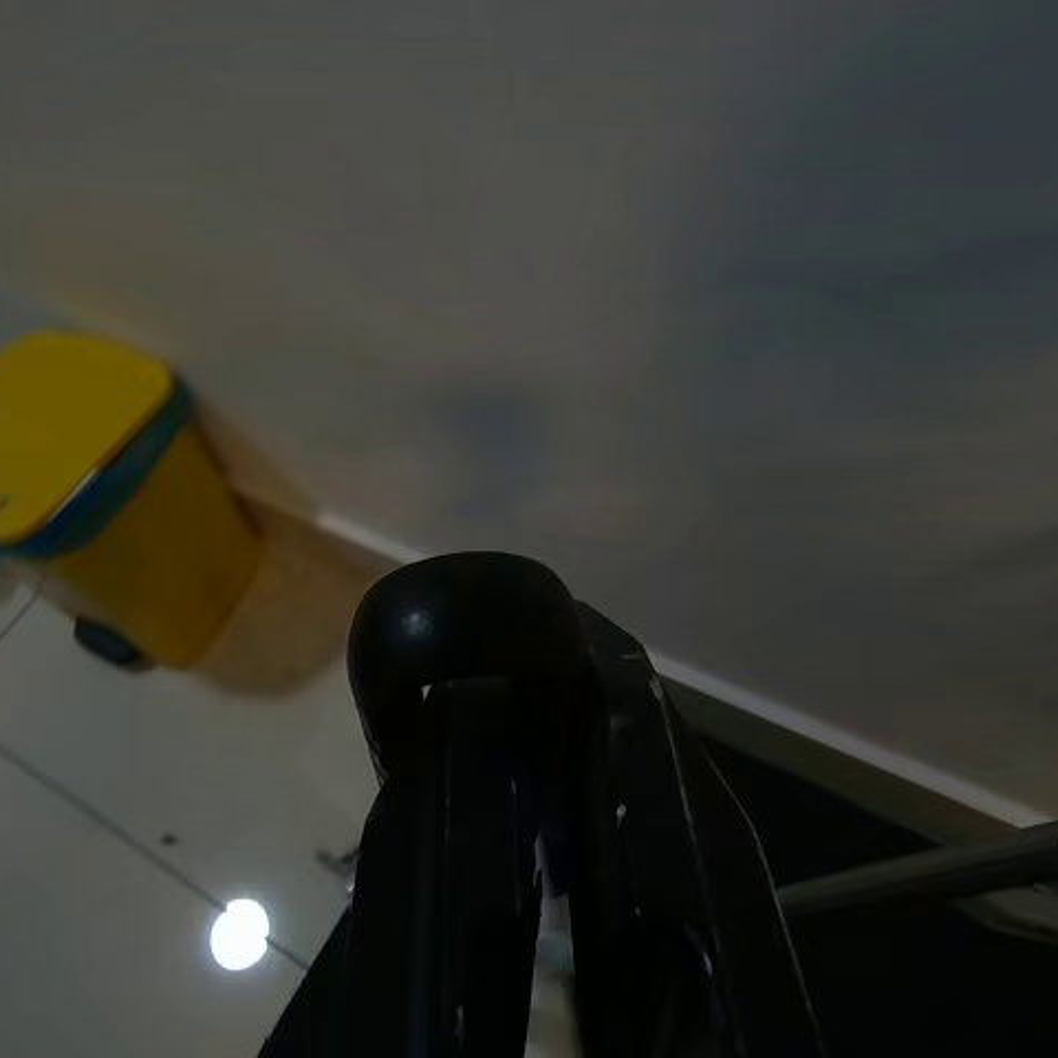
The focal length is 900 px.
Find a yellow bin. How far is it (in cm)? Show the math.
Location: (168, 556)
Edges: (40, 565), (166, 368)
Size in the image = √((166 − 40)² + (565 − 368)²) = 234 px
Actual size ≈ 19.3 cm
Distance = focal length × actual size ÷ size in the image = 900 × 19.3 ÷ 234 = 74.2 cm
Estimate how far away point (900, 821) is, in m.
0.678
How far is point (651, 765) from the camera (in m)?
0.074
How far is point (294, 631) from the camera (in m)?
0.900
